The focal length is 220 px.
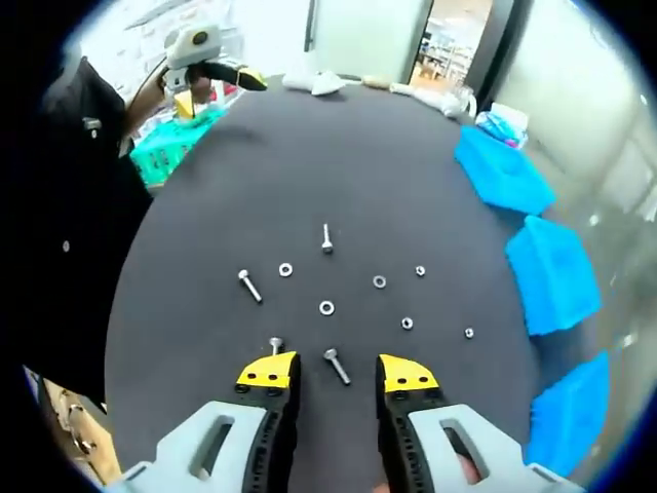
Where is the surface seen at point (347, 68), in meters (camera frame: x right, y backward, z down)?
(0.058, -1.149, -1.336)

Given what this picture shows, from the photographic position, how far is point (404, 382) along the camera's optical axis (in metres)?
0.079

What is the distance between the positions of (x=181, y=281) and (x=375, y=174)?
215mm

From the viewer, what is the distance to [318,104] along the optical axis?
1.035 ft

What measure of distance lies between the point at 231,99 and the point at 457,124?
1563 mm

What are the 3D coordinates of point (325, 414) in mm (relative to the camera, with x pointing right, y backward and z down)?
(-8, -108, 100)

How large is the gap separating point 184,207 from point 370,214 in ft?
0.601

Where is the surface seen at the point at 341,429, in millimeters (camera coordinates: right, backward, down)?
(1, -103, 111)

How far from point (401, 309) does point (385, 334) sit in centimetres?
2.3

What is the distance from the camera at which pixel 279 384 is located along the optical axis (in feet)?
0.237

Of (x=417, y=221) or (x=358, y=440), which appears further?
(x=417, y=221)

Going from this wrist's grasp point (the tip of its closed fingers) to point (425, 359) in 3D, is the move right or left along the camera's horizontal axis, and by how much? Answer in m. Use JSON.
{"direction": "right", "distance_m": 0.050}

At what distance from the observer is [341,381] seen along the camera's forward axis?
12.1 cm

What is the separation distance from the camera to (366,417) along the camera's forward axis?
109 millimetres

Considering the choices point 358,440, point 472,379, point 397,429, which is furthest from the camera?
point 472,379

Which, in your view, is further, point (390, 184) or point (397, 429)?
point (390, 184)

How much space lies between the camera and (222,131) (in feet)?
0.809

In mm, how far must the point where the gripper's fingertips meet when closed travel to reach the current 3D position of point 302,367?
39

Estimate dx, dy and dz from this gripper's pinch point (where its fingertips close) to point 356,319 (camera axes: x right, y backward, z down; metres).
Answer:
(0.000, -0.016, -0.010)

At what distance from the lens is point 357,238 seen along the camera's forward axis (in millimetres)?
178

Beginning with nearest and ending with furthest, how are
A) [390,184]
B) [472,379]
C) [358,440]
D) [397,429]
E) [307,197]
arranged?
[397,429] → [358,440] → [472,379] → [307,197] → [390,184]

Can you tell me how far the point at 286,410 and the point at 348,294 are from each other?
9.8cm

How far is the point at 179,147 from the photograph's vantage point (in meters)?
0.965

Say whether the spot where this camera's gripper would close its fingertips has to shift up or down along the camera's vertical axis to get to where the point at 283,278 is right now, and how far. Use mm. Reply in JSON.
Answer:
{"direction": "up", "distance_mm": 37}

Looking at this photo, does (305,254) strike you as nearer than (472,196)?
Yes

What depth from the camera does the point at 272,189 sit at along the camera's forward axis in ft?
0.640

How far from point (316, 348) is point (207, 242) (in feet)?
0.397
